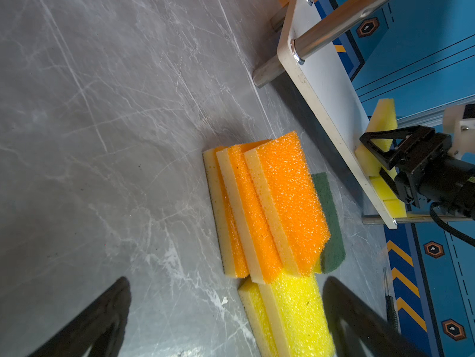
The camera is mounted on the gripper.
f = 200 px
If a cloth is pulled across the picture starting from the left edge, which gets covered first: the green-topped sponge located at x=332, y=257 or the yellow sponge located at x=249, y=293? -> the yellow sponge
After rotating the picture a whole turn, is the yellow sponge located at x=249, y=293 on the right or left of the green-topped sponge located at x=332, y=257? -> left
